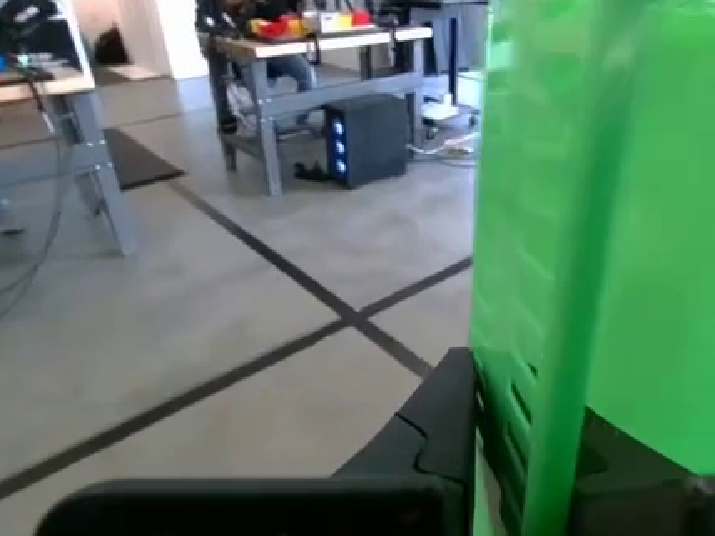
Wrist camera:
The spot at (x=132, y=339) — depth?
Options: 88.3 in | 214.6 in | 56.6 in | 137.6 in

88.3 in

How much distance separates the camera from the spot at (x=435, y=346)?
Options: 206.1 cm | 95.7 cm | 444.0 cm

206.1 cm

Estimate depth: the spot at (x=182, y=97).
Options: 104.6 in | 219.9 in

219.9 in

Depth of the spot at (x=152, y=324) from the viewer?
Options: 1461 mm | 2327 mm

2327 mm

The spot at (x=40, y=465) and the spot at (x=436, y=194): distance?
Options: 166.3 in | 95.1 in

95.1 in

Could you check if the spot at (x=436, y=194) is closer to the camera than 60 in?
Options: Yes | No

No

